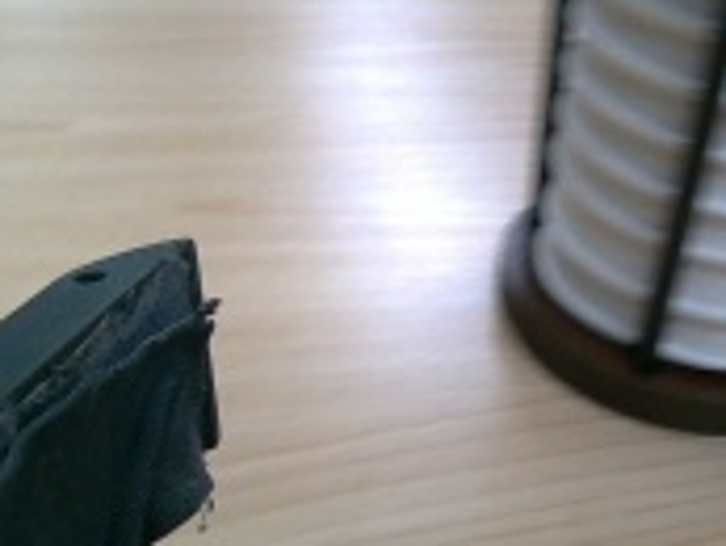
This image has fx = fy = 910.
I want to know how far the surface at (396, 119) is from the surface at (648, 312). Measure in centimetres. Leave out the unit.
16.7
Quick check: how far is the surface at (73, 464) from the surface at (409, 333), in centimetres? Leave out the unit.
17.6
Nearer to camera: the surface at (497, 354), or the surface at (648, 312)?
surface at (648, 312)
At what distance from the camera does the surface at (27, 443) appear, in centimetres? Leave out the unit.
6.9
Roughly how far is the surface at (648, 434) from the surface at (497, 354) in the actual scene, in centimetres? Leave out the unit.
4.5
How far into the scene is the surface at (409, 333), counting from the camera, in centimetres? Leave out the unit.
24.7
